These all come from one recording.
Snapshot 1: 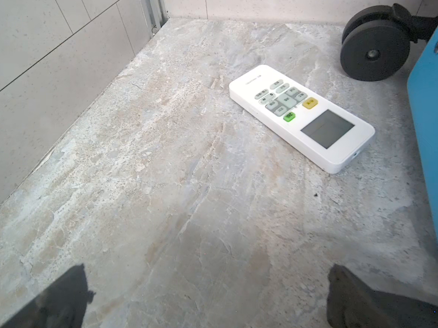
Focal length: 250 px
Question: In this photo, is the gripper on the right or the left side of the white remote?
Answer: left

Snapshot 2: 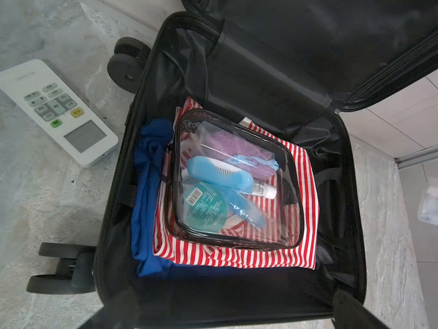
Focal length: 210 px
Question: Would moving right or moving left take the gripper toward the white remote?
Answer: left

